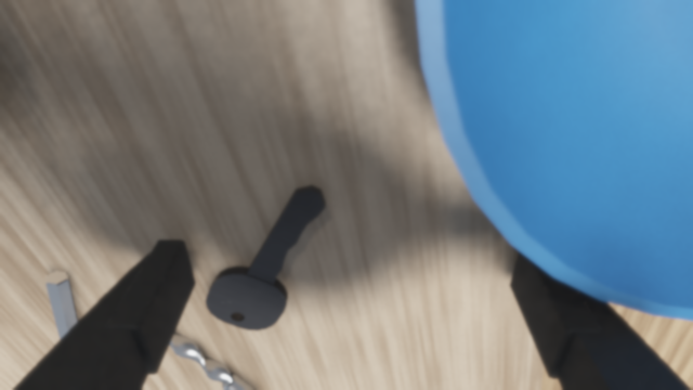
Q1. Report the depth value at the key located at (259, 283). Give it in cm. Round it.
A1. About 12 centimetres from the camera.

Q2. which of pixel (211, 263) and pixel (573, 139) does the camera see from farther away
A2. I'd go with pixel (211, 263).

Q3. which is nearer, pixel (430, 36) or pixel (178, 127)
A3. That's pixel (430, 36).

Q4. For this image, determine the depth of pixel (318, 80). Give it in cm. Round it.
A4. 9 centimetres, roughly.

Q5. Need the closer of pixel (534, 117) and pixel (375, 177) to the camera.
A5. It's pixel (534, 117).

